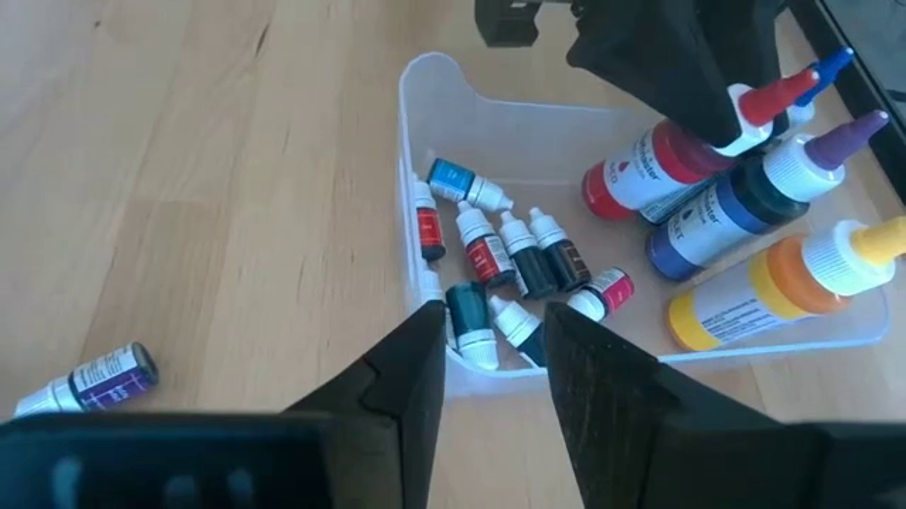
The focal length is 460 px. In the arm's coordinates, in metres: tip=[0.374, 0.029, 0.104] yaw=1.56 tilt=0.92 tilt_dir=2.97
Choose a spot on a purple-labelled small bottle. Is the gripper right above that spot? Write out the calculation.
Purple-labelled small bottle: pixel (99, 381)
Spot straight below the gripper: (423, 424)
Error right in the picture ~ -0.124 m
Error up in the picture ~ 0.007 m
Picture right, in the arm's axes = (cos(yaw), sin(yaw)) = (cos(1.56), sin(1.56)) = (0.011, 1.000)
Picture up, in the arm's axes = (-sin(yaw), cos(yaw)) = (-1.000, 0.011)
Move = error right * picture right + error up * picture up = -0.124 * (0.011, 1.000) + 0.007 * (-1.000, 0.011) = (-0.008, -0.124) m
Target = tip + move = (0.374, 0.029) + (-0.008, -0.124) = (0.366, -0.095) m
Distance to move = sqrt((-0.008)**2 + (-0.124)**2) = 0.124 m
Lined up (within 0.02 m)? 0.124 >= 0.02, so no
